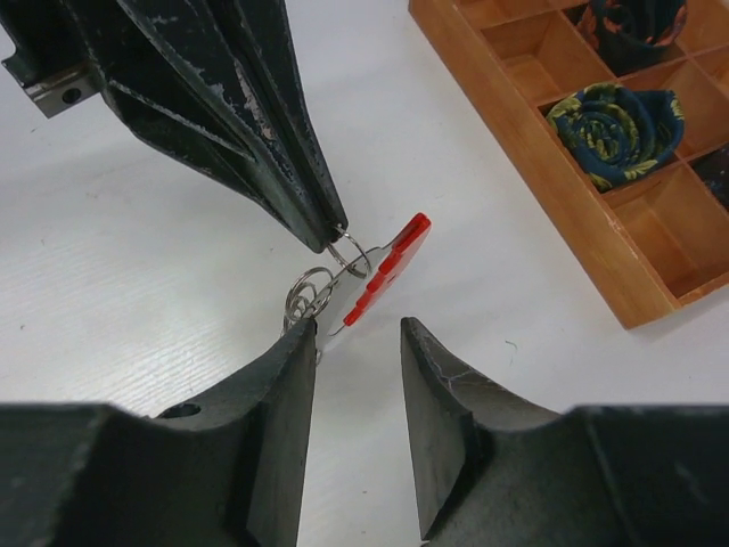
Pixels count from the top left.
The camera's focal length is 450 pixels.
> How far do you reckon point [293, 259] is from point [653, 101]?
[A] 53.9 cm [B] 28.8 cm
B
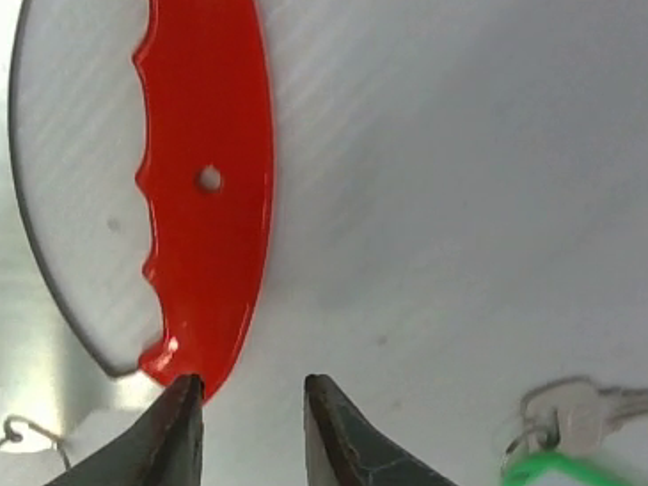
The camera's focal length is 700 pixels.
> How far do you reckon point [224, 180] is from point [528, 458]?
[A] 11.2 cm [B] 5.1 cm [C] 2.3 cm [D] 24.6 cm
A
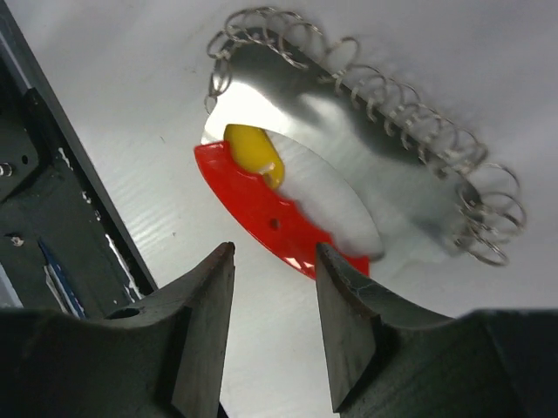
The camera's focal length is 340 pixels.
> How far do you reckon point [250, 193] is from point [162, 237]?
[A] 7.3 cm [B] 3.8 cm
A
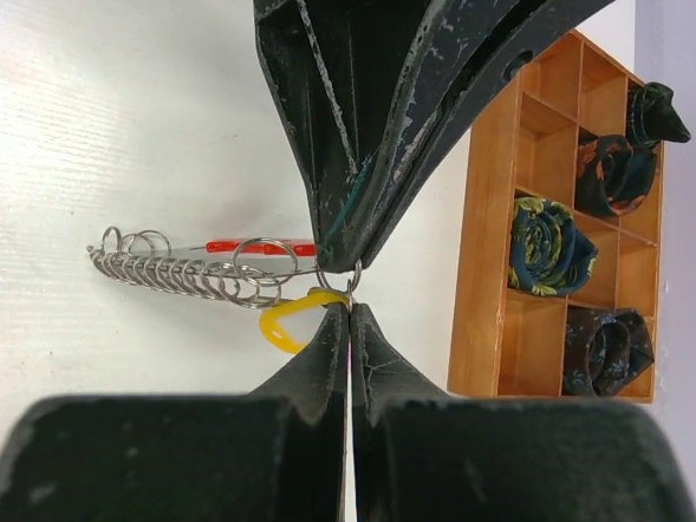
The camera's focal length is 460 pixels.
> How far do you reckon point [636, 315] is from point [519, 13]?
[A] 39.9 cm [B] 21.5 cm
A
